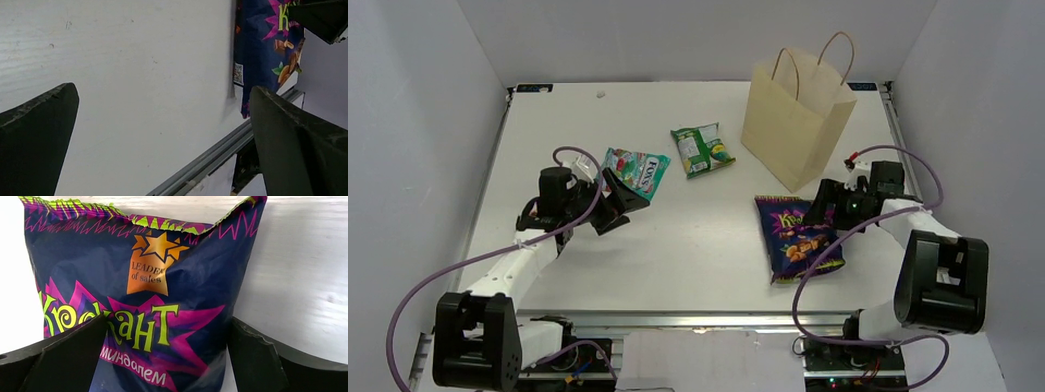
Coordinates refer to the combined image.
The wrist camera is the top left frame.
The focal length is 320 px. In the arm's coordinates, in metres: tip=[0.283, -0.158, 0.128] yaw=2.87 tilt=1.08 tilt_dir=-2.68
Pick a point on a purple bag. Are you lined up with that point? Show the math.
Purple bag: at (267, 30)
Spot straight below the gripper: (32, 56)
Offset right in the image ≈ 0.309 m
Offset up in the image ≈ -0.021 m (as if seen from straight overhead; perspective puts the point's pixel above the landing spot)
Image right, in the arm's axes = (cos(yaw), sin(yaw)) = (cos(2.87), sin(2.87)) = (-0.963, 0.268)
Image up, in the arm's axes = (-sin(yaw), cos(yaw)) = (-0.268, -0.963)
Move = offset right × image right + offset up × image up = 0.309 × (-0.963, 0.268) + (-0.021) × (-0.268, -0.963) = (-0.292, 0.103) m
Goal = tip + move = (0.283, -0.158) + (-0.292, 0.103) = (-0.009, -0.055) m
Distance to move = √((-0.292)² + 0.103²) = 0.310 m
Lined up (within 0.02 m)? 0.310 ≥ 0.02, so no
